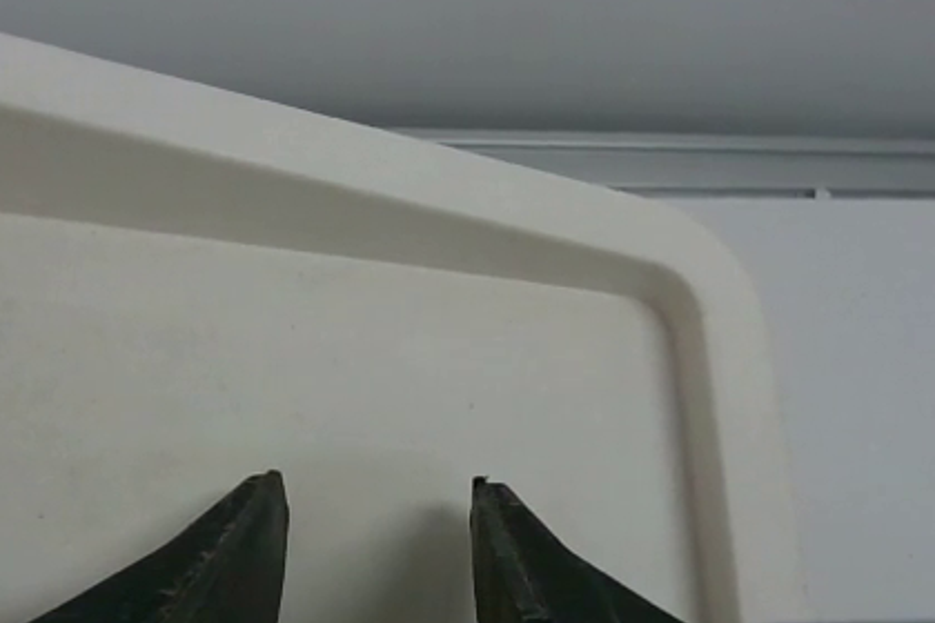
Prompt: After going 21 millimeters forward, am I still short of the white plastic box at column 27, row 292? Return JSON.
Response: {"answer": true}

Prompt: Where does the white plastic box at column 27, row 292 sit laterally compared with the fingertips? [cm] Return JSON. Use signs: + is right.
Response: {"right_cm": -7}

